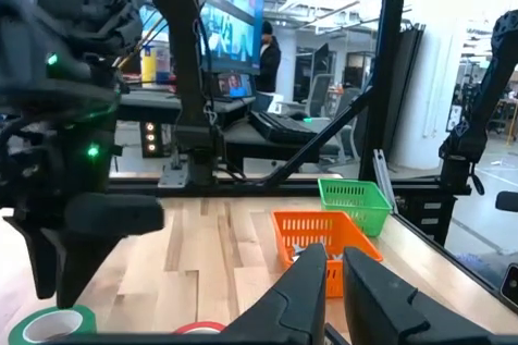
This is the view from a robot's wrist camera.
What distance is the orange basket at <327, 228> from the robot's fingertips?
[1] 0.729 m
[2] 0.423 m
[2]
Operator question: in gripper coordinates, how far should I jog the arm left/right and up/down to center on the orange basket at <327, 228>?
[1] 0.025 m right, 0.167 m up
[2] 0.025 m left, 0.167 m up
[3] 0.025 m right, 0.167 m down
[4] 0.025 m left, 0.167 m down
[3]
